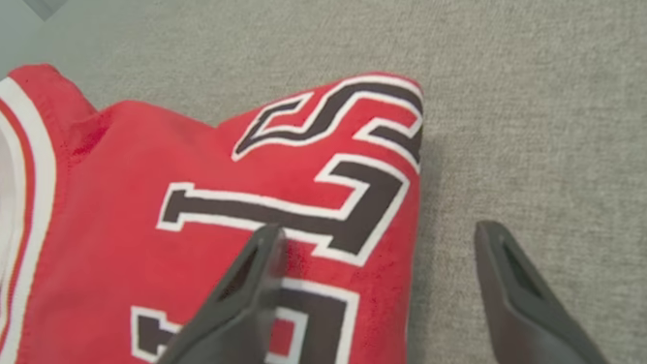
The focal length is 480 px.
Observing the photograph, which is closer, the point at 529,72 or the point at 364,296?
the point at 364,296

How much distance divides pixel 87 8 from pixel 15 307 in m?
0.36

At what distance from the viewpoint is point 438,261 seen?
12.6 cm

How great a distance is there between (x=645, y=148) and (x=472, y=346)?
67 mm

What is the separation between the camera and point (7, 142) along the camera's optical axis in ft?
0.64

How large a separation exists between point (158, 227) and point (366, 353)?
0.235 ft

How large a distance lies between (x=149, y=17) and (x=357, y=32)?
0.19m

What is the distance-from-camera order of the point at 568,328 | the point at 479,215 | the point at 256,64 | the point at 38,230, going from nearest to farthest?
the point at 568,328, the point at 479,215, the point at 38,230, the point at 256,64

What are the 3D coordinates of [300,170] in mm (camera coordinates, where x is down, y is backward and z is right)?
(-3, -119, -5)

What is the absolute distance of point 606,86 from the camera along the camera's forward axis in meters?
0.13

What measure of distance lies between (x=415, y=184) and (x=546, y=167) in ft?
0.13

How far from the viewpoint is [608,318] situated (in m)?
0.10

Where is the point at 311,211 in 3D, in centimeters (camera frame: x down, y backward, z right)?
(0.7, -11.1, -0.3)

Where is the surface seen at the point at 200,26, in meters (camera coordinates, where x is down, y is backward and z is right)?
(-0.089, -0.283, -0.070)

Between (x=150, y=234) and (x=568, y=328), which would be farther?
(x=150, y=234)

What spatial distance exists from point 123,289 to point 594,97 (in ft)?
0.47

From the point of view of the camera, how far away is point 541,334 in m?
0.07

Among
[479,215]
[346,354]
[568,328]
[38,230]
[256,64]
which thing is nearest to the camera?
[568,328]

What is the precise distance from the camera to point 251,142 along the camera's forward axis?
13.8 cm

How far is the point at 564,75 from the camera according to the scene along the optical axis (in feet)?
0.46

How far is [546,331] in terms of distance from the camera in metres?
0.07

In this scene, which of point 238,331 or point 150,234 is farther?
point 150,234

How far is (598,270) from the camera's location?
0.10m
